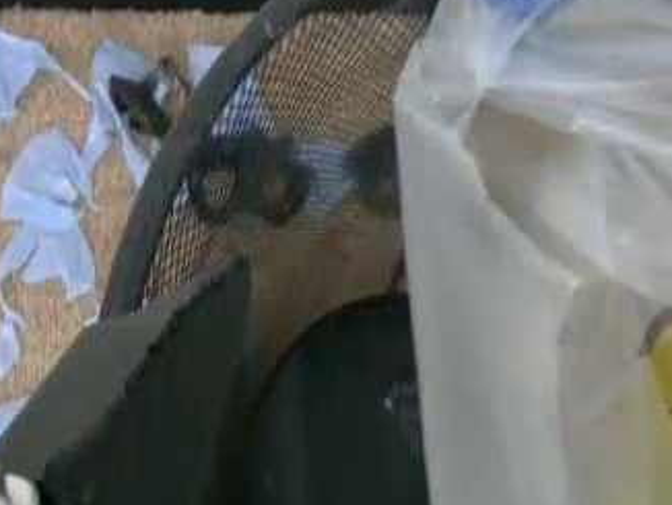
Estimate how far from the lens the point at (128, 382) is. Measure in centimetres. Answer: 9.7 centimetres
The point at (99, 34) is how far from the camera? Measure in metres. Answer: 0.507 metres
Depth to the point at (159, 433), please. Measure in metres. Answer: 0.105 metres
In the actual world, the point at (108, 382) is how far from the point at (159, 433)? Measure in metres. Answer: 0.012 metres
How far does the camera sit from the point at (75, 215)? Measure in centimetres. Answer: 46.3 centimetres
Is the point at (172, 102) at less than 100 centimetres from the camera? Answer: Yes
